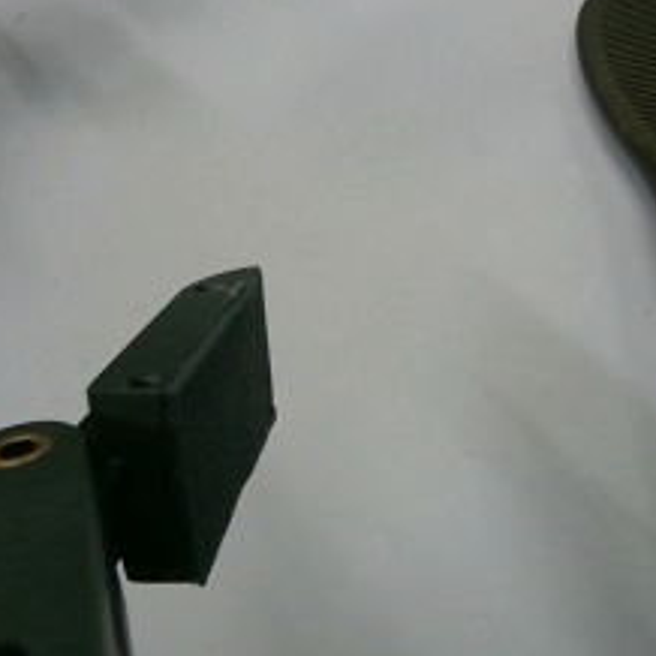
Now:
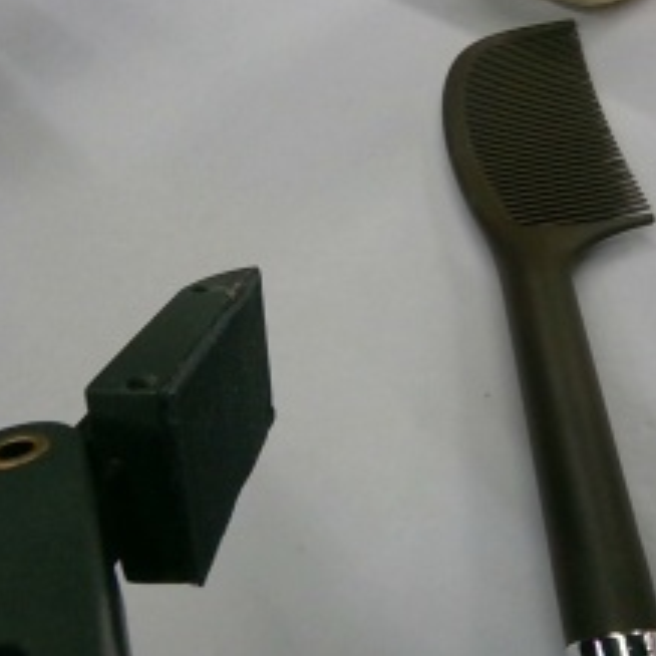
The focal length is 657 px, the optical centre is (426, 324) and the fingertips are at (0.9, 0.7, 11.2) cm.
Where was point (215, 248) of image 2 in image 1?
[351, 178]
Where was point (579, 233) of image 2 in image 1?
out of view
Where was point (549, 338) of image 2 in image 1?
out of view
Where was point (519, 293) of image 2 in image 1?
out of view
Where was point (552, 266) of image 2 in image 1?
out of view
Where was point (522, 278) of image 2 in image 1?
out of view
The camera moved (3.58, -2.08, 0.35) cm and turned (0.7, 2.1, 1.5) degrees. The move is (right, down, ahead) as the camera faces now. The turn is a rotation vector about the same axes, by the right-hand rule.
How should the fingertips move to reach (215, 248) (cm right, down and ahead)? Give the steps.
Same point in image 1: (351, 178)
Lens distortion: small
With the camera's turn undone = (351, 178) rotated by (-0.7, -2.1, -1.5) degrees = (323, 188)
Shift in x = 323 − 215 = 108 px
Pixels from centre = 323 − 426 = -103 px
Depth = (focal length × move right − pixels from centre × move ahead) / shift = (657 × 3.58 − (-103) × 0.35) / 108 = (2352.06 − (-36.05)) / 108 = 2388.11 / 108 = 22.1 cm
Right of the camera = (x − centre x) × depth / focal length = (215 − 426) × 22.1 / 657 = -7.1 cm
Down from the camera = (y − centre y) × depth / focal length = (248 − 324) × 22.1 / 657 = -2.6 cm
Offset = (right, down, depth) − fingertips = (-7.1, -2.6, 22.1) − (0.9, 0.7, 11.2) = (-8.0, -3.3, 10.9) cm
Between the fingers? no
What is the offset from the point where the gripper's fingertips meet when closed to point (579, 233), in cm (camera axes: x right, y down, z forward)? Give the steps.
Same point in image 1: out of view, so can't triangulate
Depth ≈ 18.1 cm
Right of the camera = (x − centre x) × depth / focal length = (579 − 426) × 18.1 / 657 = 4.2 cm
Down from the camera = (y − centre y) × depth / focal length = (233 − 324) × 18.1 / 657 = -2.5 cm
Offset = (right, down, depth) − fingertips = (4.2, -2.5, 18.1) − (0.9, 0.7, 11.2) = (3.3, -3.2, 6.9) cm
Between the fingers? no
